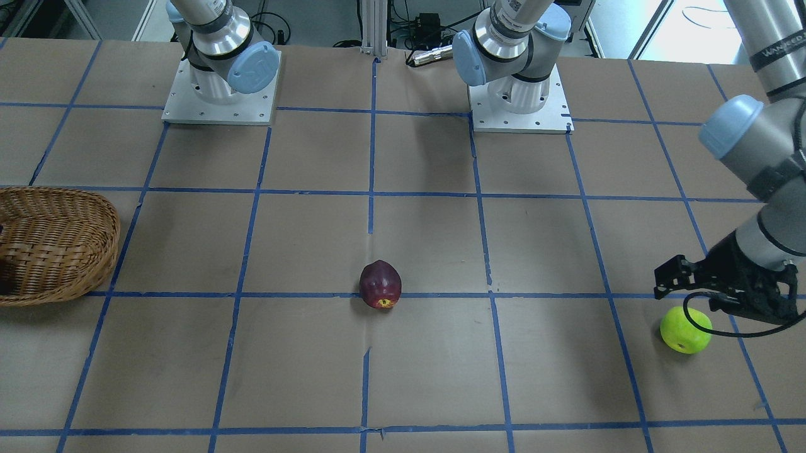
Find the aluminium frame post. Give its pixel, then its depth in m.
(374, 12), 1.090 m
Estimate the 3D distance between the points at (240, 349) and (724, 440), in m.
0.857
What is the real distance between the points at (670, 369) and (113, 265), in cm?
106.5
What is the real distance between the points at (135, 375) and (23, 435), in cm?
17.1
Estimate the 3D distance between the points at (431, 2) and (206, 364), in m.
2.244
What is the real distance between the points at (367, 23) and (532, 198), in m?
0.602
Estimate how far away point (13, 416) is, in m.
0.715
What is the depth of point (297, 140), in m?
1.036
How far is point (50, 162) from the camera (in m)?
0.970
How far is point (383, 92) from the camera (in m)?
1.129
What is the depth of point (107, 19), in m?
2.521
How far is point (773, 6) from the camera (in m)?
0.548
